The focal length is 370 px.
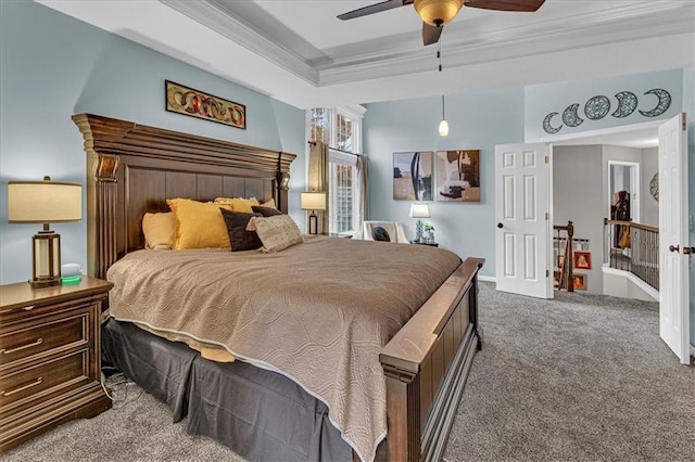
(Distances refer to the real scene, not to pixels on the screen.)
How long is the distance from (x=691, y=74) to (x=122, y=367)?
207 inches

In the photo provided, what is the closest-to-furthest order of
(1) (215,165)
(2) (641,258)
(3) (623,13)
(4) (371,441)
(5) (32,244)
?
(4) (371,441) → (5) (32,244) → (3) (623,13) → (1) (215,165) → (2) (641,258)

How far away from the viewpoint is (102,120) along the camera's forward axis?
8.54 ft

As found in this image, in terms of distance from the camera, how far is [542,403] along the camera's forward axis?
230cm

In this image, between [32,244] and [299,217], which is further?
[299,217]

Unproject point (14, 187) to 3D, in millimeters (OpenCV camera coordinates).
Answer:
(-1821, -241, 2018)

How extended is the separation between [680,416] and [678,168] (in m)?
1.94

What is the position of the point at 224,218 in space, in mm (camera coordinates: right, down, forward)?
(-988, -100, 2957)

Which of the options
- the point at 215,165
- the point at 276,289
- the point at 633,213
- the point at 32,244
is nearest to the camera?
the point at 276,289

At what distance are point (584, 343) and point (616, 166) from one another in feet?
24.2

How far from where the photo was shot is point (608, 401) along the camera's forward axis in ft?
7.62

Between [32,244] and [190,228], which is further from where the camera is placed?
[190,228]

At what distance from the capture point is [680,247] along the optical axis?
2.94m

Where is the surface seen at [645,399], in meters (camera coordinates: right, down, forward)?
(1.90, 1.08, 2.36)

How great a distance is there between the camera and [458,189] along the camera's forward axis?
6238 mm

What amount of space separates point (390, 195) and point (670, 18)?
4.53m

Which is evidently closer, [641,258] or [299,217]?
[299,217]

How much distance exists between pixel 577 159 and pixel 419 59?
564 cm

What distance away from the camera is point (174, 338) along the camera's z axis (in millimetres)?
2084

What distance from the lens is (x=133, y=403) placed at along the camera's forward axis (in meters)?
2.30

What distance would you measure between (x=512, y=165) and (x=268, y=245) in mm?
3955

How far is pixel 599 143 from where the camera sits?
704 cm

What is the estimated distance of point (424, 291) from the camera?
198 centimetres
